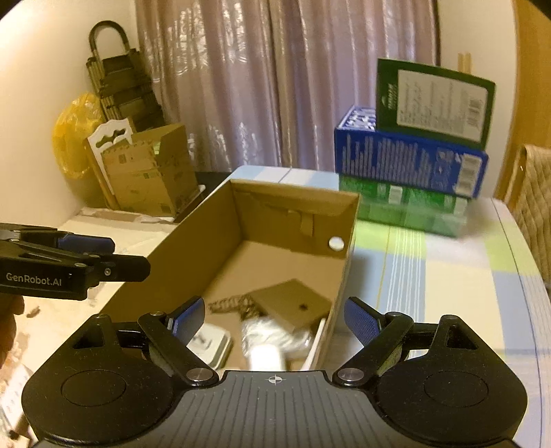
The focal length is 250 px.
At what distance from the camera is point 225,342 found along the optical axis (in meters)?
0.31

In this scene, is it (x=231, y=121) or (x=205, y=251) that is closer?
(x=205, y=251)

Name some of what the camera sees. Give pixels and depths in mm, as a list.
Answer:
- flat silver TP-LINK box (293,303): 331 mm
- open cardboard box (193,248): 357 mm
- white charger (210,345): 291 mm

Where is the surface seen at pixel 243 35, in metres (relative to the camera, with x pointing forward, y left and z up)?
(1.130, 0.180, 1.162)

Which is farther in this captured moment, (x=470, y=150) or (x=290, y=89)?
(x=290, y=89)

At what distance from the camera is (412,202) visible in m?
0.42

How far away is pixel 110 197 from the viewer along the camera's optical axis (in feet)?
3.92

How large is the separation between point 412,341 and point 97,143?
1503 mm

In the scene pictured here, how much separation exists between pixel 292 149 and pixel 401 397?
1531 mm

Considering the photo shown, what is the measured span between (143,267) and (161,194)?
1.05 metres

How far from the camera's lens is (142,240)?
993mm

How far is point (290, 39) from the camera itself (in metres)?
1.05

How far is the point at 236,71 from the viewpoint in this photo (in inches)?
50.85

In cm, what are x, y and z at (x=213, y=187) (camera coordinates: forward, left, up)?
(156.5, 38.5, 32.0)

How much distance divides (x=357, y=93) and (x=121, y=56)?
63.44 inches

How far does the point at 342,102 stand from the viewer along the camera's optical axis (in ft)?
4.11

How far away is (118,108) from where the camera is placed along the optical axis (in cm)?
130.5

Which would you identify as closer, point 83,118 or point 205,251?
point 205,251
